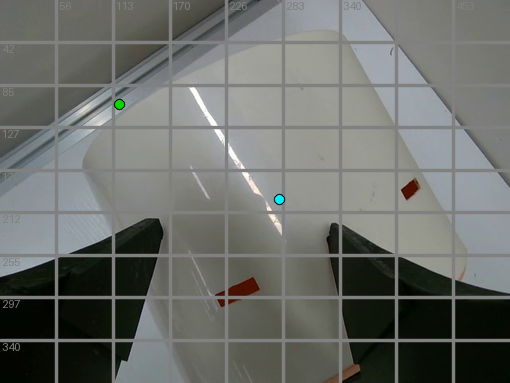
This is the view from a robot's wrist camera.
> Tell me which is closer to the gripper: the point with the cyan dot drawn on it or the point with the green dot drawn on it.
The point with the cyan dot drawn on it
